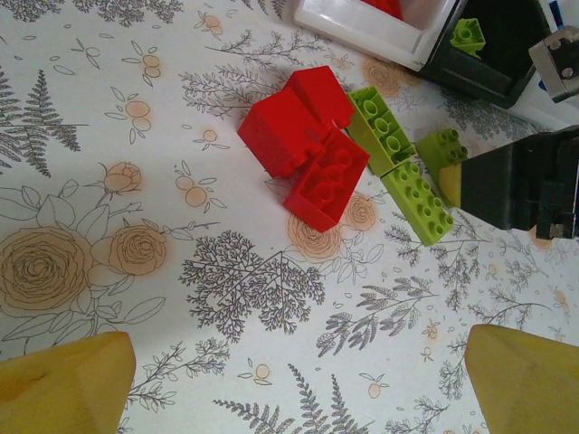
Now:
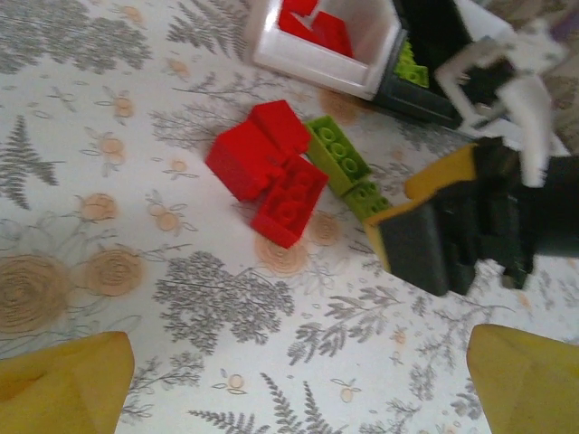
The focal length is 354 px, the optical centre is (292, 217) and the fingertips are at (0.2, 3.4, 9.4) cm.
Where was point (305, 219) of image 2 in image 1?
[344, 202]
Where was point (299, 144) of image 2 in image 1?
[342, 117]
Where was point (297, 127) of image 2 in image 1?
[340, 99]
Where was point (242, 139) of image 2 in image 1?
[281, 109]
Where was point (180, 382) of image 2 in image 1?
[205, 370]
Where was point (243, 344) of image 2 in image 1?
[271, 332]
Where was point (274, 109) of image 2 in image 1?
[316, 77]
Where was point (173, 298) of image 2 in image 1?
[200, 281]
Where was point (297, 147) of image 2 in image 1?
[338, 121]
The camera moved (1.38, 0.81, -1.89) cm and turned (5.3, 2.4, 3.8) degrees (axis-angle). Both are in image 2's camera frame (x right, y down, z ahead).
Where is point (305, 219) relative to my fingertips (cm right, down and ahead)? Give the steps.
Same point in image 1: (344, 202)
Lens distortion: small
With the camera's turn undone = (344, 202) rotated by (-5.3, -2.4, -3.8) degrees = (329, 232)
Shift in x = 329 - 305 = 24 px
Pixels from centre = 329 - 292 = 37 px
Depth = (focal length · move right - pixels from centre · move ahead) / shift = (354 · 1.38 - 37 · (-1.89)) / 24 = (488.52 - (-69.93)) / 24 = 558.45 / 24 = 23.3 cm
Right of the camera = (x - centre x) · depth / focal length = (305 - 292) · 23.3 / 354 = 0.9 cm
Down from the camera = (y - centre y) · depth / focal length = (219 - 217) · 23.3 / 354 = 0.1 cm
Offset = (right, down, depth) - fingertips = (0.9, 0.1, 23.3) - (0.2, 3.4, 9.4) = (0.7, -3.3, 13.9) cm
Is that point where the fingertips would close? no
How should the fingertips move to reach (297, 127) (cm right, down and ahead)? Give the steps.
Same point in image 1: (340, 99)
Lens distortion: small
With the camera's turn undone = (340, 99) rotated by (-5.3, -2.4, -3.8) degrees = (317, 132)
Shift in x = 317 - 297 = 20 px
Pixels from centre = 317 - 292 = 25 px
Depth = (focal length · move right - pixels from centre · move ahead) / shift = (354 · 1.38 - 25 · (-1.89)) / 20 = (488.52 - (-47.25)) / 20 = 535.77 / 20 = 26.8 cm
Right of the camera = (x - centre x) · depth / focal length = (297 - 292) · 26.8 / 354 = 0.4 cm
Down from the camera = (y - centre y) · depth / focal length = (127 - 217) · 26.8 / 354 = -6.8 cm
Offset = (right, down, depth) - fingertips = (0.4, -6.8, 26.8) - (0.2, 3.4, 9.4) = (0.2, -10.2, 17.4) cm
Is that point where the fingertips would close? no
